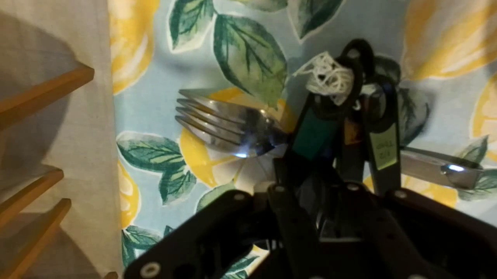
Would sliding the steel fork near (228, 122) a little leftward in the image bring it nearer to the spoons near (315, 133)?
no

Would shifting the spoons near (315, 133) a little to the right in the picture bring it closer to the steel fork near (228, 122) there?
no

